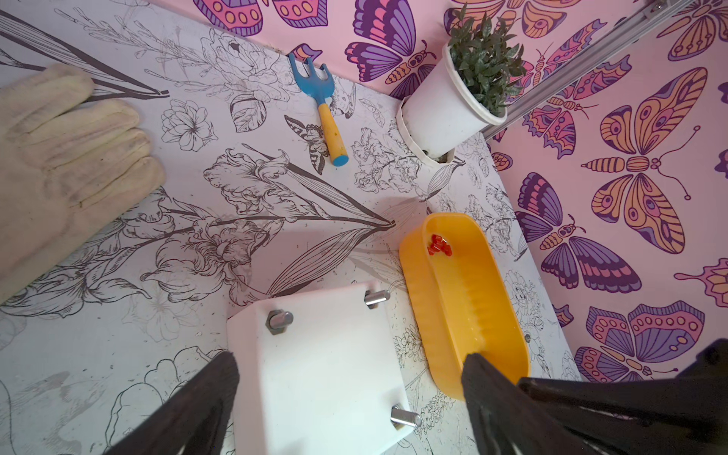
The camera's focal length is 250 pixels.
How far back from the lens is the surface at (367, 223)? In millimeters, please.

390 millimeters

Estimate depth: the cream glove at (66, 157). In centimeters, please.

21.6 centimeters

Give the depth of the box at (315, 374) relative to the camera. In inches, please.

6.6 inches

